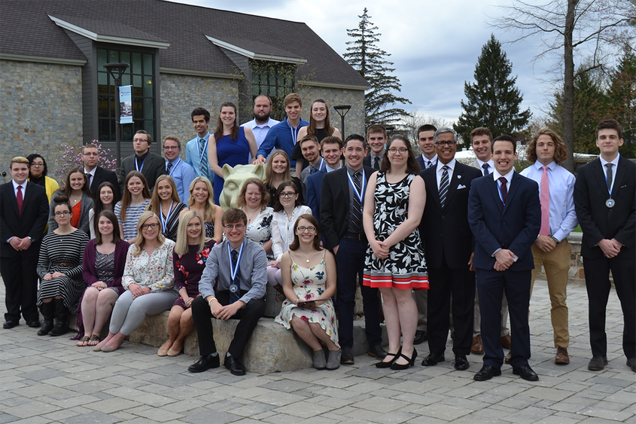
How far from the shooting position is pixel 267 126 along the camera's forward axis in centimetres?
852

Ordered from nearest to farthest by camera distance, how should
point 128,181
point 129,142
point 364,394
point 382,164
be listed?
point 364,394, point 382,164, point 128,181, point 129,142

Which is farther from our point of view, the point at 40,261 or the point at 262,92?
the point at 262,92

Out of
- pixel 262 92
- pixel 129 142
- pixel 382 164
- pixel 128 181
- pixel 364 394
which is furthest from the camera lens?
pixel 262 92

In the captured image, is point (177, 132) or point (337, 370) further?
point (177, 132)

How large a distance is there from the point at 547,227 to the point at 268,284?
2885 millimetres

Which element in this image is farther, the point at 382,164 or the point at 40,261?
the point at 40,261

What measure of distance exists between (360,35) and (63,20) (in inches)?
1274

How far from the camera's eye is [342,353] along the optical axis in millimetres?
6055

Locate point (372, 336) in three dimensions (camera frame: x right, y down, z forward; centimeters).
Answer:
(55, 127, 620)

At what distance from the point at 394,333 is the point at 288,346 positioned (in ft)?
3.37

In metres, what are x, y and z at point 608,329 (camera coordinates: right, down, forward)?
(3.55, 1.43, 7.41)

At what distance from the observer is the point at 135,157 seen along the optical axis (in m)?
8.46

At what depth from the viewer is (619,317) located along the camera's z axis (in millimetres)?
8109

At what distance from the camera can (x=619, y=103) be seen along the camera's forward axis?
29.6m

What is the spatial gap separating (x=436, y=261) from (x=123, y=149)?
2395cm

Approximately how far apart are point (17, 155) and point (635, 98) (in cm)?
2713

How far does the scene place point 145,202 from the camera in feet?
25.3

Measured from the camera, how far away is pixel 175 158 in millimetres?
8375

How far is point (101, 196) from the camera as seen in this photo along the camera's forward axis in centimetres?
774

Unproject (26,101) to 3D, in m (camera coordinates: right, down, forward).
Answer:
(-12.44, -4.73, 25.94)

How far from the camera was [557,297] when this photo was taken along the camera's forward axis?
597 centimetres

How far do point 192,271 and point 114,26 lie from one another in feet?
84.7
